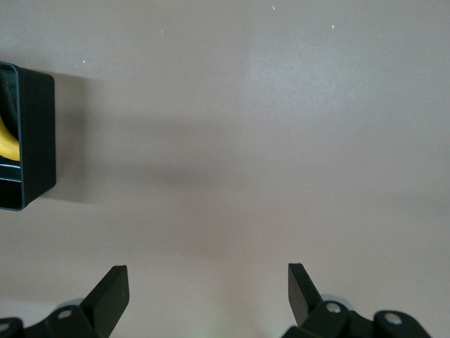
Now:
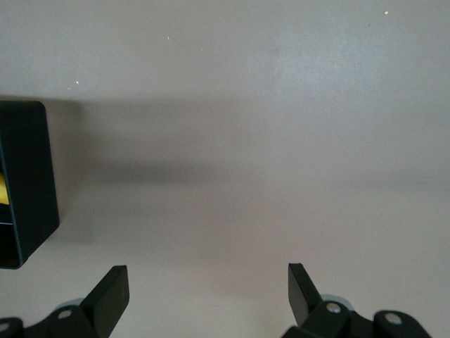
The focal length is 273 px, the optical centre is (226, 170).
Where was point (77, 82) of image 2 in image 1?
[84, 61]
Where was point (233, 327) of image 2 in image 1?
[201, 287]
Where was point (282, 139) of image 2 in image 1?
[249, 121]
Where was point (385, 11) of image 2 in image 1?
[332, 25]
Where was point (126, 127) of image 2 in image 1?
[122, 102]
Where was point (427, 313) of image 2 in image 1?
[365, 280]
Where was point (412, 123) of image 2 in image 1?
[353, 115]
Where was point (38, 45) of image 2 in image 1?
[54, 28]
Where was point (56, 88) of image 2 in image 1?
[66, 65]
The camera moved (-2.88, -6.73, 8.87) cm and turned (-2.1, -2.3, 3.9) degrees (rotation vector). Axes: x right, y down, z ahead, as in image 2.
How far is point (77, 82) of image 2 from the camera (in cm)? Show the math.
Same point in image 1: (84, 61)
Lens distortion: small
Without the rotation = (84, 61) rotated by (2.1, 2.3, -3.9) degrees = (88, 61)
Shift in y = 61 − 82 = -21 px
Pixels from centre = 61 − 170 = -109 px
Depth = (focal length × move down − pixels from centre × move ahead) ÷ shift = (273 × (-6.73) − (-109) × 8.87) ÷ (-21) = (-1837.29 − (-966.83)) ÷ (-21) = -870.46 ÷ (-21) = 41.5 cm
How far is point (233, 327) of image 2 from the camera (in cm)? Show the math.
Same point in image 1: (201, 287)
Lens distortion: small
Without the rotation = (201, 287) rotated by (2.1, 2.3, -3.9) degrees = (220, 276)
Shift in y = 276 − 327 = -51 px
Pixels from centre = 276 − 170 = 106 px
Depth = (focal length × move down − pixels from centre × move ahead) ÷ shift = (273 × (-6.73) − 106 × 8.87) ÷ (-51) = (-1837.29 − 940.22) ÷ (-51) = -2777.51 ÷ (-51) = 54.5 cm
